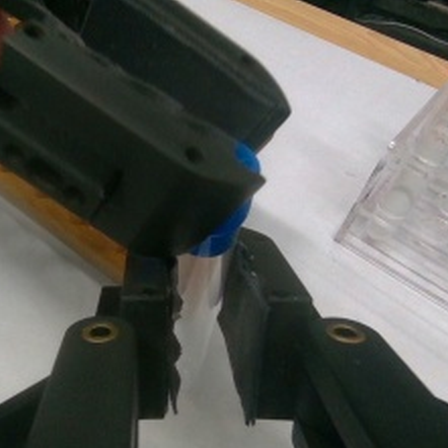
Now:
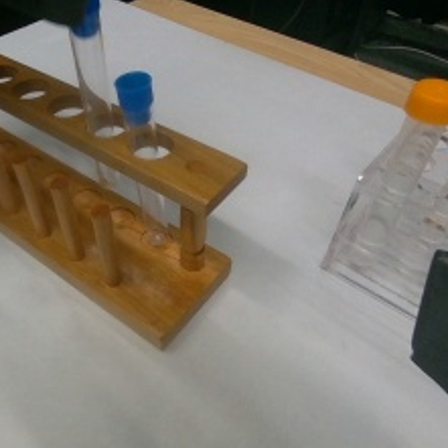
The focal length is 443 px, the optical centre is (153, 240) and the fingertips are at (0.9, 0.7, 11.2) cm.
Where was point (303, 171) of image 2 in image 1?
[315, 139]
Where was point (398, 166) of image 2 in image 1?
[432, 134]
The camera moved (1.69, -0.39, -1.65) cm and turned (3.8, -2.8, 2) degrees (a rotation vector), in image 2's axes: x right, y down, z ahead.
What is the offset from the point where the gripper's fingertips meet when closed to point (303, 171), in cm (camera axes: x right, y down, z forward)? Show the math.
Match in image 1: (315, 139)
Lens distortion: small
Corrected for the turn = (315, 139) rotated by (-3.8, 2.8, -2) degrees = (334, 162)
Parallax in x = 334 - 303 = 31 px
Pixels from centre = 334 - 153 = 181 px
Depth = (focal length × move right - pixels from centre × move ahead) / parallax = (443 × 1.69 - 181 × (-1.65)) / 31 = (748.67 - (-298.65)) / 31 = 1047.32 / 31 = 33.8 cm
Right of the camera = (x - centre x) × depth / focal length = (303 - 153) × 33.8 / 443 = 11.4 cm
Down from the camera = (y - centre y) × depth / focal length = (171 - 240) × 33.8 / 443 = -5.3 cm
From the fingertips = (right, down, depth) - fingertips = (11.4, -5.3, 33.8) - (0.9, 0.7, 11.2) = (10.5, -6.0, 22.6) cm
Would closing now pinch that exact spot? no
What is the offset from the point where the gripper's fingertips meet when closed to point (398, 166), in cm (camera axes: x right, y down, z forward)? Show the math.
Match in image 1: (432, 134)
Lens distortion: small
Corrected for the turn = (432, 134) rotated by (-3.8, 2.8, -2) degrees = (455, 152)
Parallax in x = 455 - 398 = 57 px
Pixels from centre = 455 - 153 = 302 px
Depth = (focal length × move right - pixels from centre × move ahead) / parallax = (443 × 1.69 - 302 × (-1.65)) / 57 = (748.67 - (-498.3)) / 57 = 1246.97 / 57 = 21.9 cm
Right of the camera = (x - centre x) × depth / focal length = (398 - 153) × 21.9 / 443 = 12.1 cm
Down from the camera = (y - centre y) × depth / focal length = (166 - 240) × 21.9 / 443 = -3.7 cm
From the fingertips = (right, down, depth) - fingertips = (12.1, -3.7, 21.9) - (0.9, 0.7, 11.2) = (11.2, -4.4, 10.7) cm
Would closing now pinch that exact spot? no
